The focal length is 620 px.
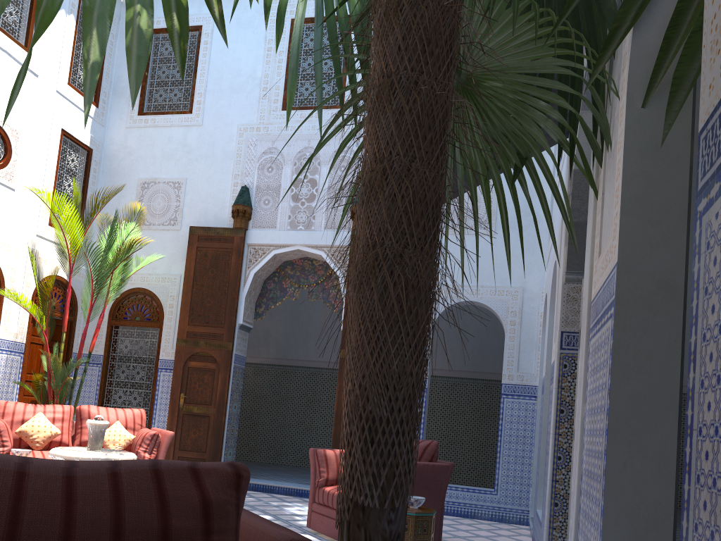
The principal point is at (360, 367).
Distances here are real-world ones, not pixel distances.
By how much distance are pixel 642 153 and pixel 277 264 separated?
5.02 meters

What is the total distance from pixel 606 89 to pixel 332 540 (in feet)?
9.59

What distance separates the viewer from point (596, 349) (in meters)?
1.75

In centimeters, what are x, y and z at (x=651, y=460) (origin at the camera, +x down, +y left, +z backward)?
(21, -67, -141)

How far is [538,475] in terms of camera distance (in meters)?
4.31

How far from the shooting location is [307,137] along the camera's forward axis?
239 inches

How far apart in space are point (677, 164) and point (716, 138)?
79cm

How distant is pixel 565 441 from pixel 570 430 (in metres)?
0.06

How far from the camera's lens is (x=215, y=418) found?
19.4 ft

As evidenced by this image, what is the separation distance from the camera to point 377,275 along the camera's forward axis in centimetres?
100

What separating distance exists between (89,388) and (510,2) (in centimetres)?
561

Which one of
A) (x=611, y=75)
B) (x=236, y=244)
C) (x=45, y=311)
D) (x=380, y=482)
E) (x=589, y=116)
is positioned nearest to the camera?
(x=380, y=482)

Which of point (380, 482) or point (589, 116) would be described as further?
point (589, 116)

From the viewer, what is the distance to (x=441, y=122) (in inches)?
40.7

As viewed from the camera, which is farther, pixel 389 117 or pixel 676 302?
pixel 676 302

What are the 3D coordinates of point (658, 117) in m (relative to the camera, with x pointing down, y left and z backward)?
(-0.61, -0.72, -1.49)

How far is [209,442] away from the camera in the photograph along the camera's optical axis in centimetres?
590

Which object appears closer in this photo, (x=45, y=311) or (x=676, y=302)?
(x=676, y=302)

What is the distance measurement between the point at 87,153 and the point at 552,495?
5.82m

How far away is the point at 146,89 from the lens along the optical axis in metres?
6.69

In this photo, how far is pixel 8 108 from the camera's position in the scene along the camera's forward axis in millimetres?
1551

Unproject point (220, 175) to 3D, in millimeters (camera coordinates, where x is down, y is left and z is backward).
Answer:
(-1949, 1417, -6255)

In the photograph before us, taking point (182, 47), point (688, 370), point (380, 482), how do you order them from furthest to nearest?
point (182, 47) → point (380, 482) → point (688, 370)
